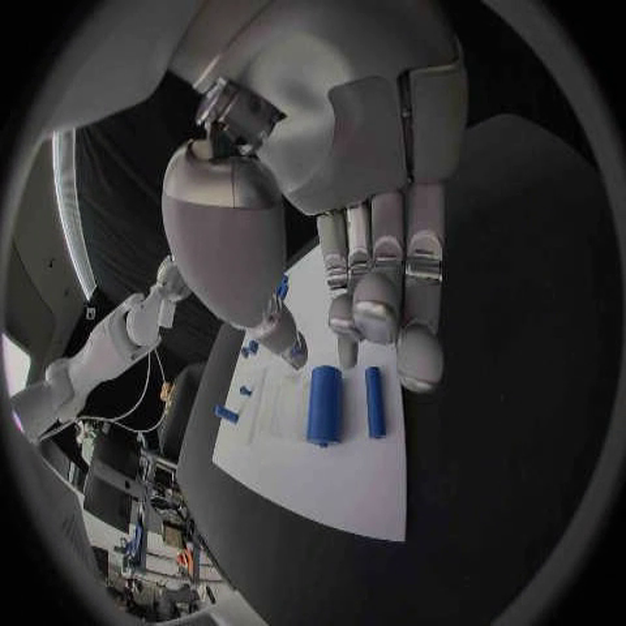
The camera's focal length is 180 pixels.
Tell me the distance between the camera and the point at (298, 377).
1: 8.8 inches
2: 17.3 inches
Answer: 1
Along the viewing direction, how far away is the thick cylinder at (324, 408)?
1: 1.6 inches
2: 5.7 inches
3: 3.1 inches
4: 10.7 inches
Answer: 2
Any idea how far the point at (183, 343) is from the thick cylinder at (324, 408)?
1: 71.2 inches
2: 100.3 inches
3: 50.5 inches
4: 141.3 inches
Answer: 2
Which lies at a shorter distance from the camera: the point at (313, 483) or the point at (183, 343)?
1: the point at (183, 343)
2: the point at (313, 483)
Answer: 2
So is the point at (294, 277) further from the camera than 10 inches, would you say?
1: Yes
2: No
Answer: 1
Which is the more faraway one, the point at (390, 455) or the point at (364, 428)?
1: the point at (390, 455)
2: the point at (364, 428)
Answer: 2
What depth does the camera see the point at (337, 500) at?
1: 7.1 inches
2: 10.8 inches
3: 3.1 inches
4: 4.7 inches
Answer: 4
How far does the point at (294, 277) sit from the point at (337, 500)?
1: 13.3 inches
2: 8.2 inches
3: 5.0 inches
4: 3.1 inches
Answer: 1
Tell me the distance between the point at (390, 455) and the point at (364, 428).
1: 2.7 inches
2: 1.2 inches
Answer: 2
